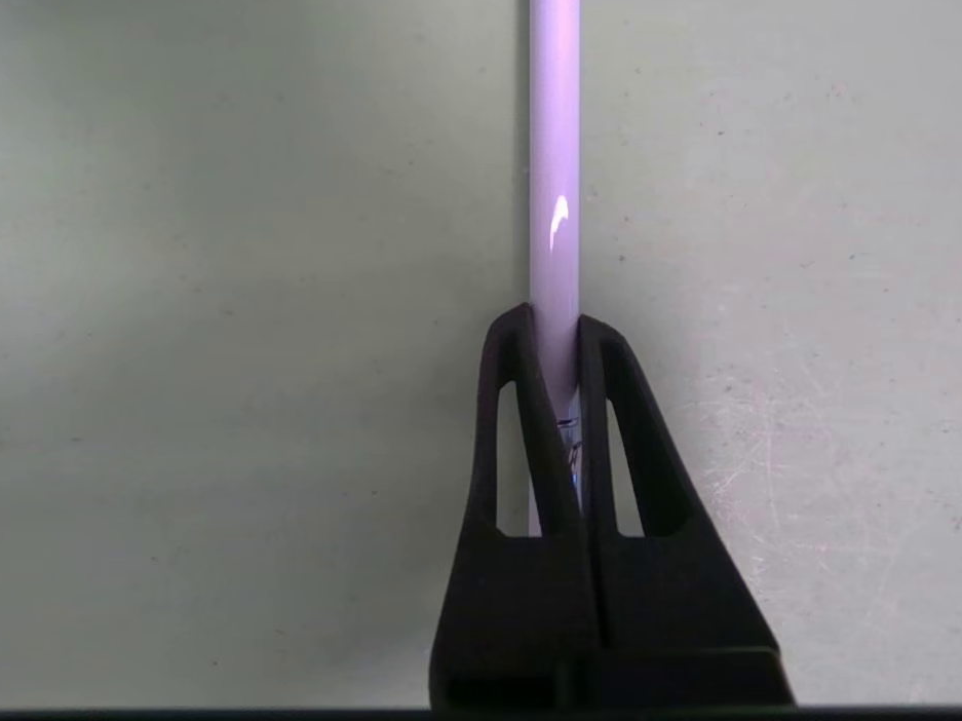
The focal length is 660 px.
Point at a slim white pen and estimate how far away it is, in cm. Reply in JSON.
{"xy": [555, 135], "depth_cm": 13.3}
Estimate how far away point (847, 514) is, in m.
0.143
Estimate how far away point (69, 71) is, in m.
0.131
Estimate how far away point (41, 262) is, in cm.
13.5
